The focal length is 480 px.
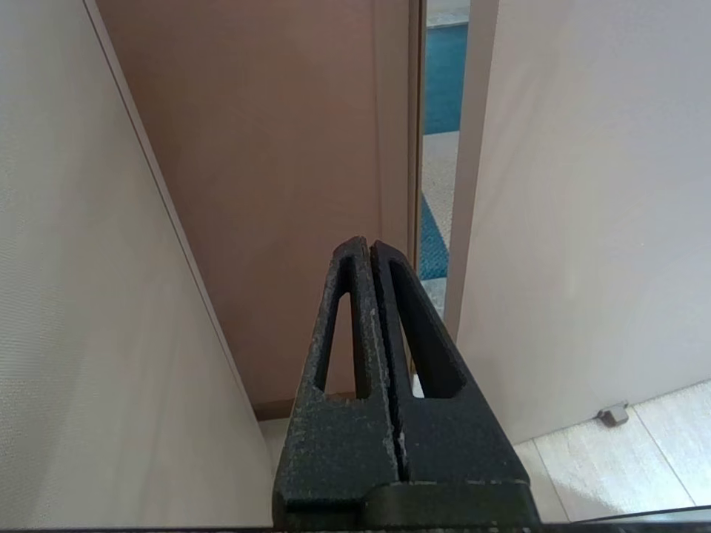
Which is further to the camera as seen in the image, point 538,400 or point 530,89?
point 538,400

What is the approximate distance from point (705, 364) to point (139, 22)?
3.296 feet

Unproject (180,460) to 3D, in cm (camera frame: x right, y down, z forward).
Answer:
(-17.7, 19.7, 47.7)

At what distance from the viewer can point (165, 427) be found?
45.8 centimetres

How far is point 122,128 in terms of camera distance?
47.3cm

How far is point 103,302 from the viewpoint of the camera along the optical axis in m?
0.375

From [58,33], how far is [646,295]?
73.7 cm

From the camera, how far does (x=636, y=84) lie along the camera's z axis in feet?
1.486

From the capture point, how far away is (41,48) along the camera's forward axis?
34.4cm

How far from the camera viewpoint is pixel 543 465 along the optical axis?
0.832 m

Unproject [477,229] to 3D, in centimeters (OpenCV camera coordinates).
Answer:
(13.5, -4.1, 54.8)

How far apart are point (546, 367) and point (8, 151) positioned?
0.729 m

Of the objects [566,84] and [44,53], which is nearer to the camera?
[44,53]

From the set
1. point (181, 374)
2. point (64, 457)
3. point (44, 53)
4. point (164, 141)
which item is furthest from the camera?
point (164, 141)

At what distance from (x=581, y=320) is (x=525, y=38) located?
1.374 ft

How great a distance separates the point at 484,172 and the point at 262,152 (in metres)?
0.314

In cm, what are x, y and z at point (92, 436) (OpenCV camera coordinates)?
(-18.5, 12.0, 32.6)

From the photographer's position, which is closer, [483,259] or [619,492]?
[483,259]

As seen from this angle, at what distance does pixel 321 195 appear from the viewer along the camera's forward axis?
0.732 m

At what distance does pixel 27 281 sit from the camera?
0.936ft

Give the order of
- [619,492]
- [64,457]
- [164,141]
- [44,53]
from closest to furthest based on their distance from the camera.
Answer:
[64,457], [44,53], [164,141], [619,492]

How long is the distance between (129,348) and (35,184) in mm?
161

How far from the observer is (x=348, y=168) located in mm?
710
